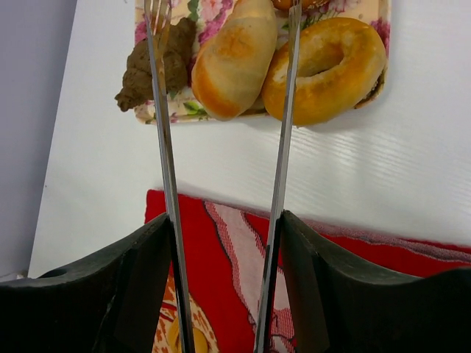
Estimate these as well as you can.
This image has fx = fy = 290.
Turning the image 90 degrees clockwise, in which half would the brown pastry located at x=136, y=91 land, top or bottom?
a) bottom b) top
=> b)
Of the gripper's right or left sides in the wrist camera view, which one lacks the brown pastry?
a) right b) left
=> a)
